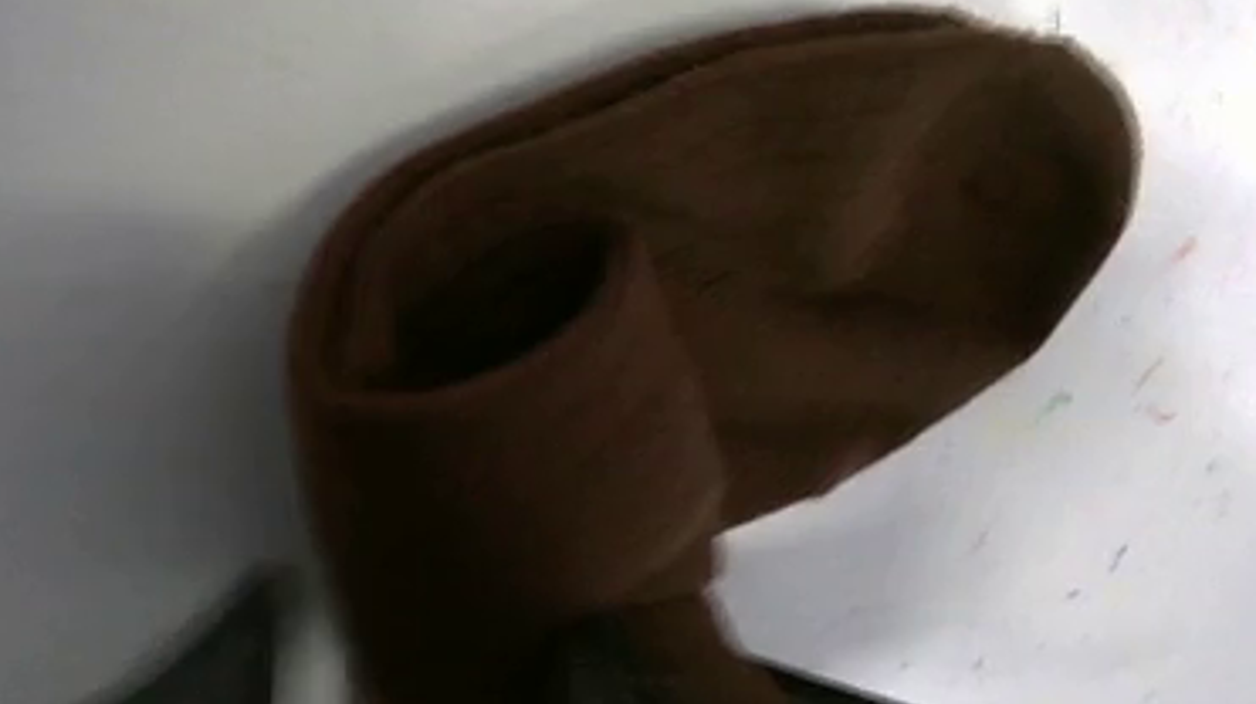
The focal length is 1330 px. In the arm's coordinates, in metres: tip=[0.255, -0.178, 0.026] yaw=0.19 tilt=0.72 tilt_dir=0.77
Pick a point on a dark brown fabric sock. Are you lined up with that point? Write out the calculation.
Dark brown fabric sock: pixel (678, 292)
Going straight down, the gripper lands at: (423, 612)
Offset right in the image ≈ 0.041 m
Offset up in the image ≈ 0.027 m
Image right, in the arm's axes = (cos(yaw), sin(yaw)) = (cos(0.19), sin(0.19)) = (0.982, 0.189)
Image up, in the arm's axes = (-sin(yaw), cos(yaw)) = (-0.189, 0.982)
Move = offset right × image right + offset up × image up = 0.041 × (0.982, 0.189) + 0.027 × (-0.189, 0.982) = (0.035, 0.034) m
Goal = tip + move = (0.255, -0.178) + (0.035, 0.034) = (0.290, -0.144) m
Length of the move = √(0.035² + 0.034²) = 0.049 m
Lined up (within 0.02 m)? 0.049 ≥ 0.02, so no
